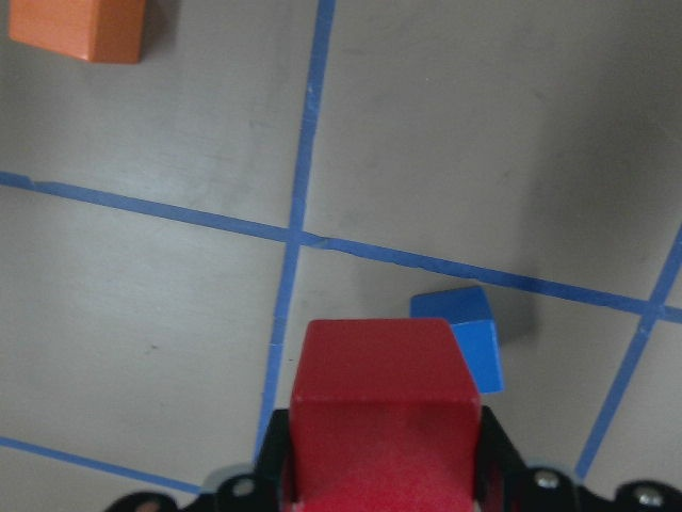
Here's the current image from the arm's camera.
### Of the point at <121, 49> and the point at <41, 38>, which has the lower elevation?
The point at <121, 49>.

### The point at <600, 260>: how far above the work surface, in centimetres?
0.0 cm.

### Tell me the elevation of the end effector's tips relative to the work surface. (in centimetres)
17.8 cm.

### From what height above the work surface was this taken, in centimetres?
31.0 cm.

